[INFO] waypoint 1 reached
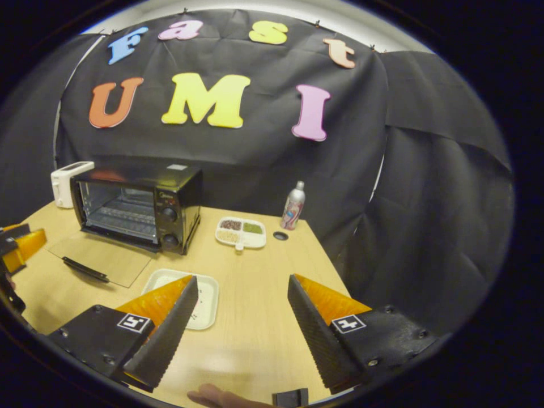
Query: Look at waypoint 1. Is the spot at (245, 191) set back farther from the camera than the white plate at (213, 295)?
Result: yes
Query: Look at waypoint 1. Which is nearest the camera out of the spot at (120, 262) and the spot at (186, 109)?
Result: Looking at the spot at (120, 262) and the spot at (186, 109), what sits nearer the lens is the spot at (120, 262).
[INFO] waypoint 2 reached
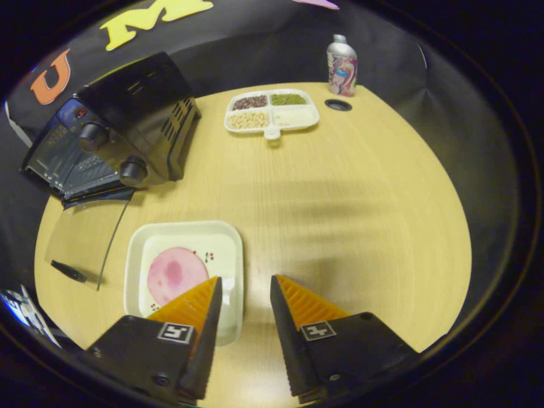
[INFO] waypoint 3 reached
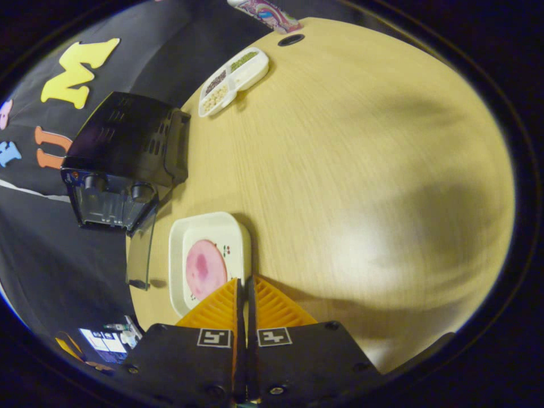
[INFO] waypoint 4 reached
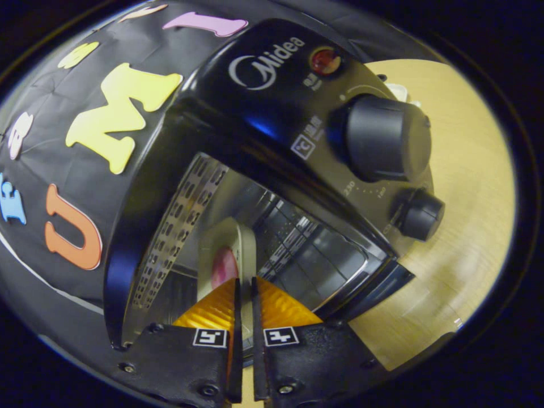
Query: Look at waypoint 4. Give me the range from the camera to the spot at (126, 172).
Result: The camera sees the spot at (126, 172) at a depth of 36.7 centimetres.
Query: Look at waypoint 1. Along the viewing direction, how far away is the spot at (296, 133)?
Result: The z-distance from the camera to the spot at (296, 133) is 71.9 centimetres.
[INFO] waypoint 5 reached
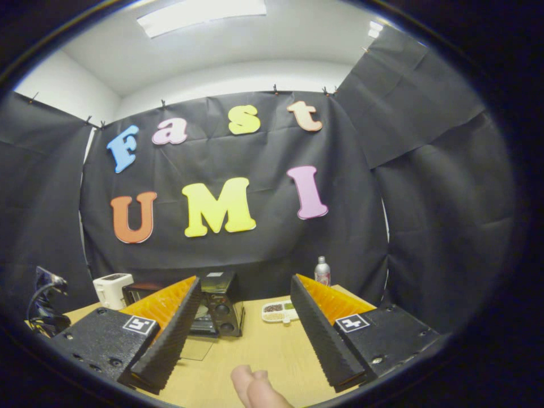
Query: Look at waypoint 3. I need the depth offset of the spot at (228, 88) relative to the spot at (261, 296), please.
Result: How much farther the spot at (228, 88) is than the spot at (261, 296) from the camera: 10.5 centimetres.
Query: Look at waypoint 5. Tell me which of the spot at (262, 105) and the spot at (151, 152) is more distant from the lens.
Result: Ranking the spot at (262, 105) and the spot at (151, 152) by depth, the farther comes out as the spot at (262, 105).
